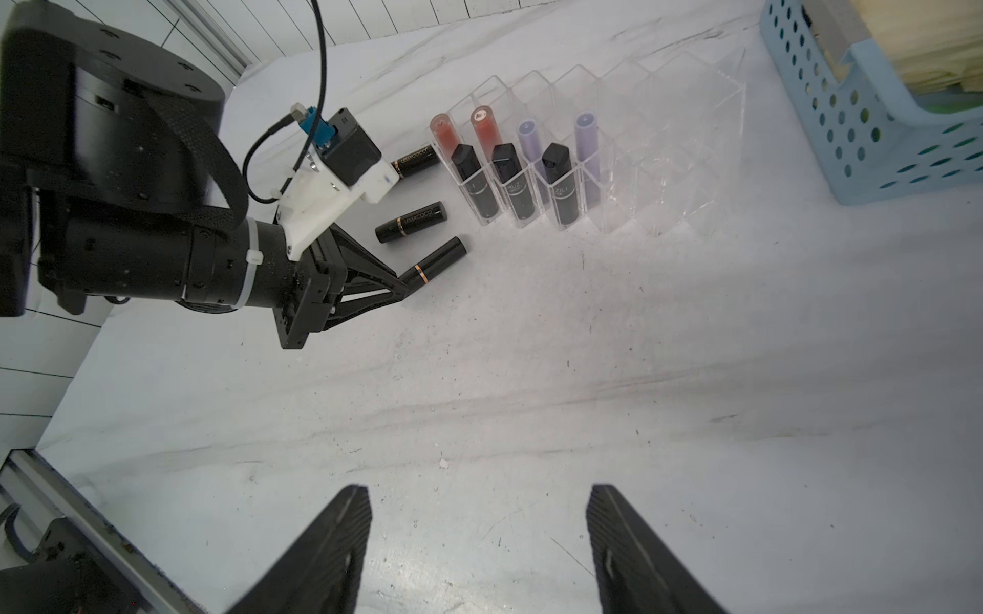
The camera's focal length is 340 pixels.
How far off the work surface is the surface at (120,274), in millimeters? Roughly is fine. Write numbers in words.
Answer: one hundred ninety-seven millimetres
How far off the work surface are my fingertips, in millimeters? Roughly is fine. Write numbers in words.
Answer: one hundred eighty-three millimetres
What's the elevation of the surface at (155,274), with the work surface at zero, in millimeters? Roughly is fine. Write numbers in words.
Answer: one hundred eighty-seven millimetres
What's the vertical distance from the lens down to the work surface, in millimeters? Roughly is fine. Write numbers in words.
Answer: two hundred eighty-four millimetres
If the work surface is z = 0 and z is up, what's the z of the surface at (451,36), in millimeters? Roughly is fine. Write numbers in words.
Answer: zero millimetres
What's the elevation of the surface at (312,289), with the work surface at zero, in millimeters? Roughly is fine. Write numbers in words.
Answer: one hundred twenty-five millimetres
